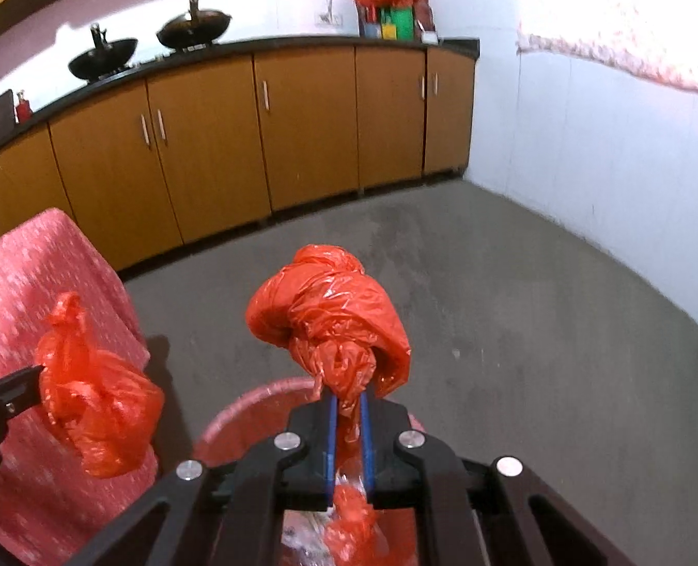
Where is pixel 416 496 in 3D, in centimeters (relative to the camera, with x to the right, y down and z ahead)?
(1.7, 5.2, 6.4)

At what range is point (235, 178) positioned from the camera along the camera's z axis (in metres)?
1.118

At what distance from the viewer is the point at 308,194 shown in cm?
132.9

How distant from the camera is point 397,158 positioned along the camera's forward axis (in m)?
1.448

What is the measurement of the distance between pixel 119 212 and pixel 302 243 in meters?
0.728

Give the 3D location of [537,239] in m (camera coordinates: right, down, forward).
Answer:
(0.822, -0.203, 1.205)

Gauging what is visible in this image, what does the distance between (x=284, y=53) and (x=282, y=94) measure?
0.561ft

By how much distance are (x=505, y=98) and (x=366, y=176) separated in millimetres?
873

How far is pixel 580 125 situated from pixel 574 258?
62.2 cm

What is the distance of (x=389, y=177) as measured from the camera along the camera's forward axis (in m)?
1.492

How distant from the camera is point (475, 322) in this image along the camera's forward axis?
838 millimetres

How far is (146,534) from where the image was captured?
4.2cm

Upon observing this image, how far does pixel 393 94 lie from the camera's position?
124.2cm

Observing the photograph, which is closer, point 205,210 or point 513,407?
point 513,407

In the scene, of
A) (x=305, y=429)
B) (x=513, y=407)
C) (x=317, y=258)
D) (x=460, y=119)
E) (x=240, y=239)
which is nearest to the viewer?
(x=305, y=429)

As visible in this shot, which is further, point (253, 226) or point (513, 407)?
point (253, 226)

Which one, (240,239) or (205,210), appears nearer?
(205,210)

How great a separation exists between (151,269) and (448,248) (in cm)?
118.6

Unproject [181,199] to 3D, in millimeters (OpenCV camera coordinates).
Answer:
(-621, -318, 1039)

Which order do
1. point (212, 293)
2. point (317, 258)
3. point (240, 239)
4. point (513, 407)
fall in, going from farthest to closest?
point (240, 239) > point (212, 293) > point (513, 407) > point (317, 258)

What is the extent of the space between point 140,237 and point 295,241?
622mm

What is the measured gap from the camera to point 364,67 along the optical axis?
3.646 feet

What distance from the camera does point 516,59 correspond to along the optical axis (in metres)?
1.121
